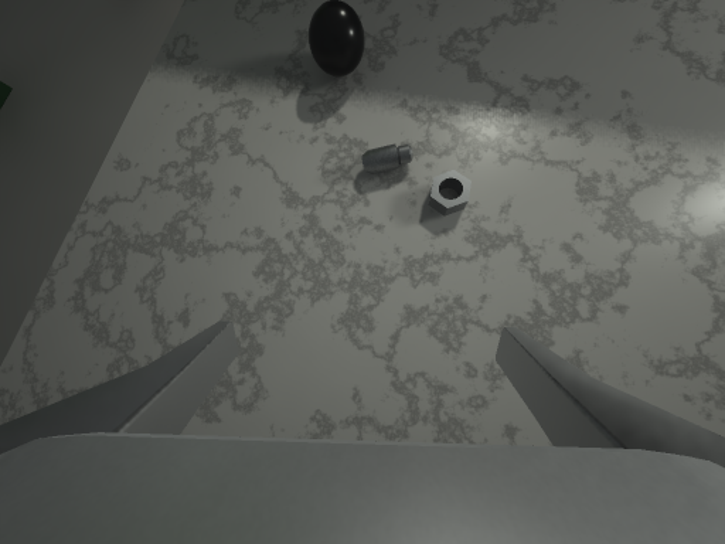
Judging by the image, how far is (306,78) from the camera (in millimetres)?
285

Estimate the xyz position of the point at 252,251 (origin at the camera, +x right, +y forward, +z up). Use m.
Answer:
(-0.112, 0.253, 0.021)

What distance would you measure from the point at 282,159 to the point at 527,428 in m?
0.331

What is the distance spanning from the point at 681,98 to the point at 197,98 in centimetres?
49.5

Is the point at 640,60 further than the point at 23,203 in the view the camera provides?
No

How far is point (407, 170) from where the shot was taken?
24.4 cm

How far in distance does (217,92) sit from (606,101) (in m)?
0.412

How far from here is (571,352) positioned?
194mm

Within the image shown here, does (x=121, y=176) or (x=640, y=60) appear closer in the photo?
(x=640, y=60)

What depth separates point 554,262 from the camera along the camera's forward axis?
208 millimetres

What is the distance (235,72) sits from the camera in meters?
0.303

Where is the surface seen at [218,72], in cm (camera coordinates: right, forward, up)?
(-17.8, 30.7, 24.7)

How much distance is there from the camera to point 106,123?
1.583 m

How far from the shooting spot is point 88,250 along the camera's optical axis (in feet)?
0.934

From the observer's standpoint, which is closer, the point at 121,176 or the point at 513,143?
the point at 513,143

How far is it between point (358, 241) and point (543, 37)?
0.278 metres

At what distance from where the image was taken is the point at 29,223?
4.986ft
